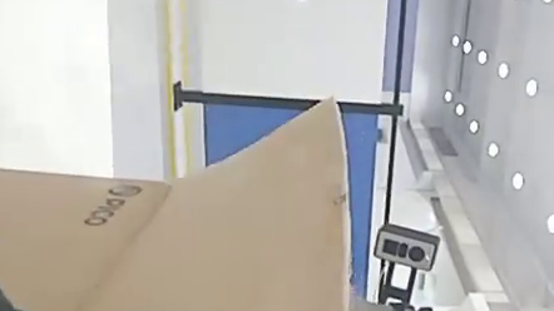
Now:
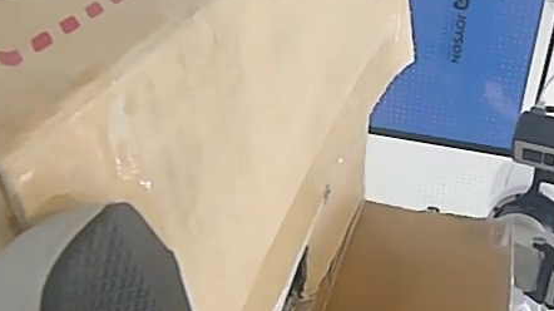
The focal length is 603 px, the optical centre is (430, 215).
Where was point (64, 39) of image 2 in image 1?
out of view
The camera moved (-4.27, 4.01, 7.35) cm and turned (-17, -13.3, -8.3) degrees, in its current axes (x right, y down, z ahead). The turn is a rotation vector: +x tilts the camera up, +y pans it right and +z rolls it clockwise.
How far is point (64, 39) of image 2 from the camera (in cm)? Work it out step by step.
In image 1: out of view, so can't triangulate
Depth by eye ≈ 10.7 cm
